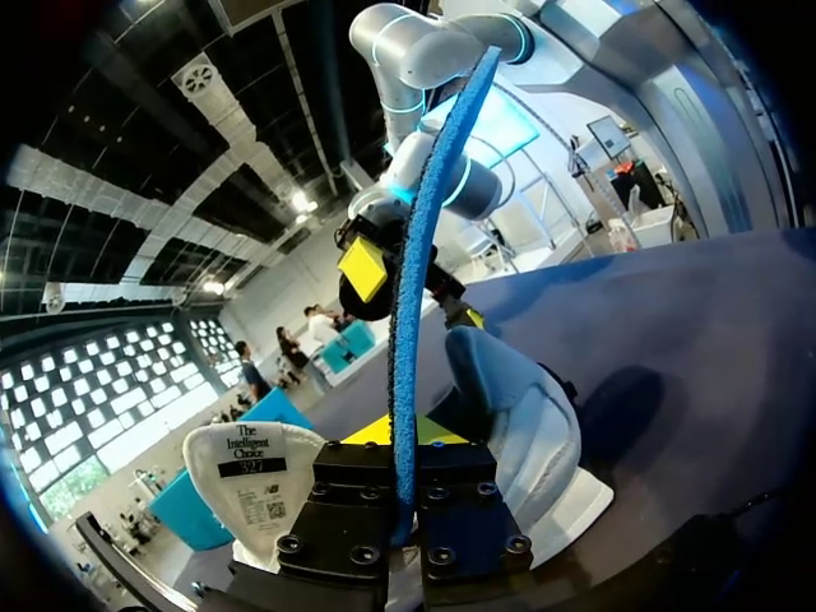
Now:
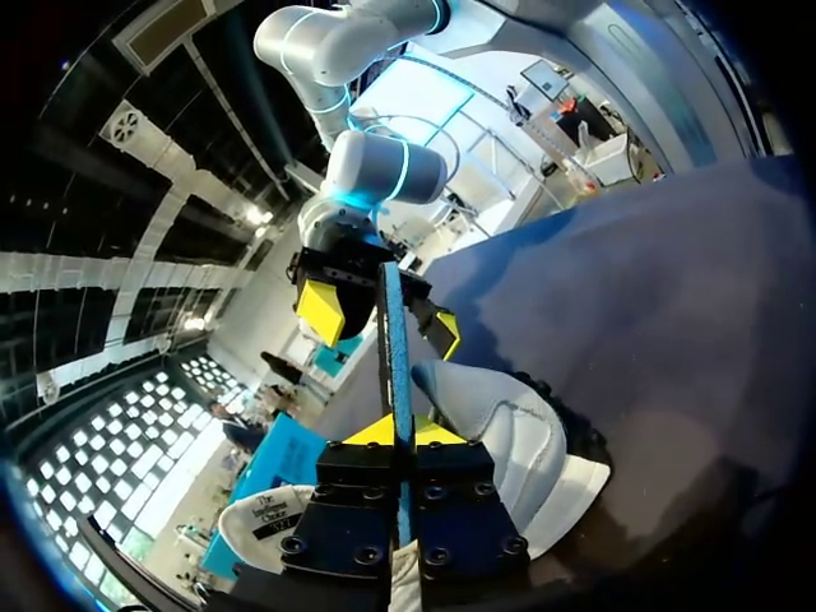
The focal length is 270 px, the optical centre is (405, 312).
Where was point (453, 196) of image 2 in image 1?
[495, 232]
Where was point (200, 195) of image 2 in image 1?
[253, 167]
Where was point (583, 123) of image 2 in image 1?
[636, 187]
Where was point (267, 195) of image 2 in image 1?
[317, 185]
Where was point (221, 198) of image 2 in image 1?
[272, 175]
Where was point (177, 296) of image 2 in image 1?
[205, 256]
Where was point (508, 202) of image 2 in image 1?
[547, 250]
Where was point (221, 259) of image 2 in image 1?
[256, 233]
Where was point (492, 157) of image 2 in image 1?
[542, 202]
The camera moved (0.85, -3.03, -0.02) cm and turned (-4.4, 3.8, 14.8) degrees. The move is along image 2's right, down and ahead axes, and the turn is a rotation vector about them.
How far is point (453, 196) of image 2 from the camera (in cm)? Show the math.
In image 1: (495, 232)
Lens distortion: too large to triangulate
Depth ≈ 365.3 cm
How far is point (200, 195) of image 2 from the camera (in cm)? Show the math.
In image 1: (253, 167)
Lens distortion: too large to triangulate
Depth ≈ 375.0 cm
